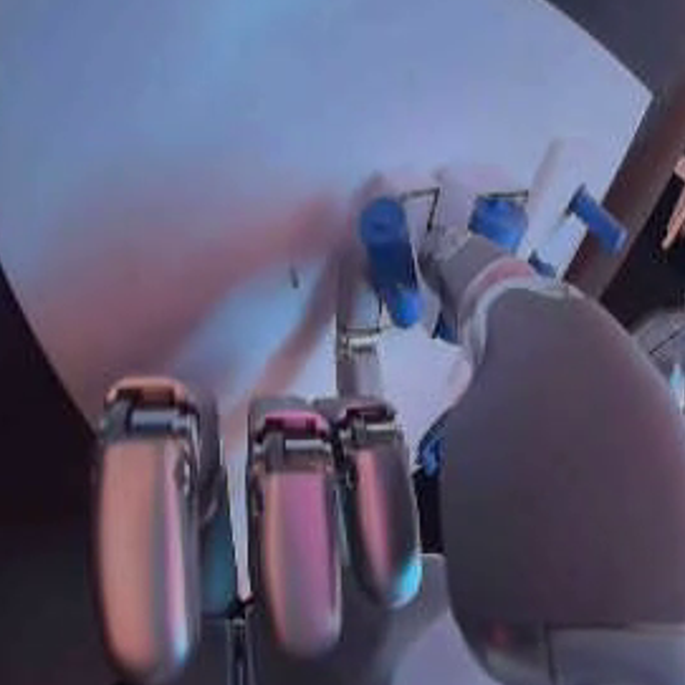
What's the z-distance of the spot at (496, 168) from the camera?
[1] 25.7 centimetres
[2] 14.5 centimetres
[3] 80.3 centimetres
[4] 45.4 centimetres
2
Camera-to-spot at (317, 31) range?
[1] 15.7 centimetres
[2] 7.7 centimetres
2
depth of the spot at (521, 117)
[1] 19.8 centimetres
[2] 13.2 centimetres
2
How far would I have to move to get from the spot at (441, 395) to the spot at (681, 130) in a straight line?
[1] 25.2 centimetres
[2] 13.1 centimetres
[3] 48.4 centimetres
3
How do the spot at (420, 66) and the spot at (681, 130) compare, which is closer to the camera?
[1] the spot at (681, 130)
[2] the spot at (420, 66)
2
